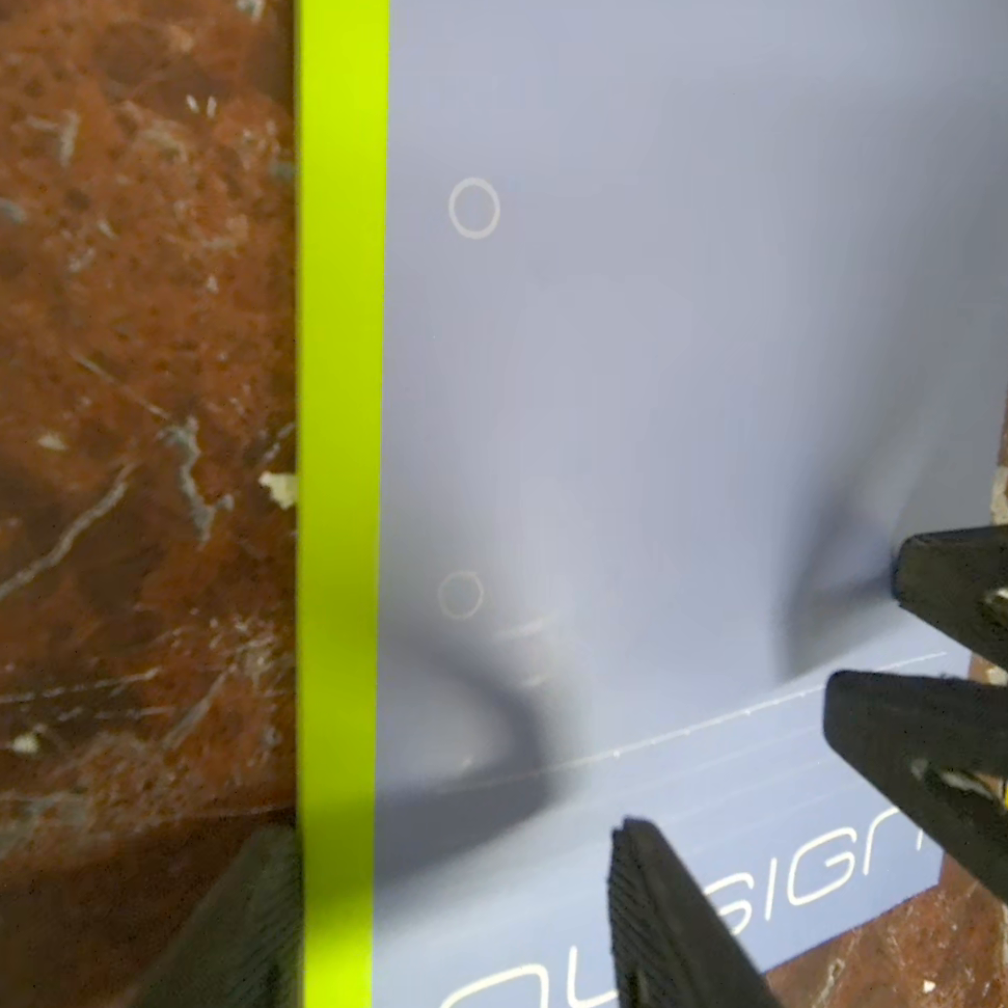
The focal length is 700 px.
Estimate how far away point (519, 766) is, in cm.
10.7
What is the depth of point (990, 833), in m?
0.10
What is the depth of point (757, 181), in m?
0.11
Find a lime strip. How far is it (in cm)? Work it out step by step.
Location: (341, 384)
Opposite edges: (297, 465), (380, 466)
Size in the image = sqrt((380 - 297)**2 + (466 - 465)**2) = 83 px
True size ~ 1.0 cm
Depth = focal length * true size / size in the image = 700 * 1.0 / 83 = 8.4 cm
